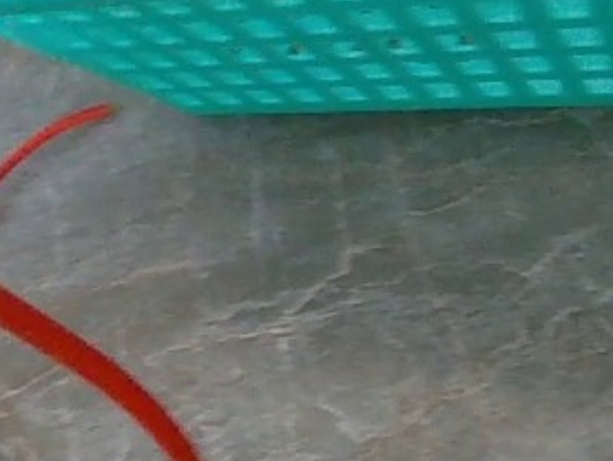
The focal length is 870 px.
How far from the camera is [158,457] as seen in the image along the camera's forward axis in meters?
0.194

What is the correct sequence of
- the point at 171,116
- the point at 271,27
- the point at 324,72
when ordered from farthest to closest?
the point at 171,116 > the point at 324,72 > the point at 271,27

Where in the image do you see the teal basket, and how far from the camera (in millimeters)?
(576,7), 126 millimeters

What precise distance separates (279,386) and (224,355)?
0.016 metres

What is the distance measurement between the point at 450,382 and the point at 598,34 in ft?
0.245

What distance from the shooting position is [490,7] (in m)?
0.130

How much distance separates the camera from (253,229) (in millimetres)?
207

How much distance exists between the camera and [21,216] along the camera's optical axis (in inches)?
9.45

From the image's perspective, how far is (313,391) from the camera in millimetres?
185

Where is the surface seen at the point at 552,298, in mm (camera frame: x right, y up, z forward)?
(49, -13, 172)

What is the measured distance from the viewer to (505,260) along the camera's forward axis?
179mm

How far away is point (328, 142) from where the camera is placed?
208mm

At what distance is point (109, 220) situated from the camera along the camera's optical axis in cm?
22.6

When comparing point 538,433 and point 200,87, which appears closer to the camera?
point 538,433

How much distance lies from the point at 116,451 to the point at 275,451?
40 mm

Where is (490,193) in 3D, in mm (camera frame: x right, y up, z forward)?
(40, 8, 186)

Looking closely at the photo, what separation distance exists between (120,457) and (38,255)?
0.206ft
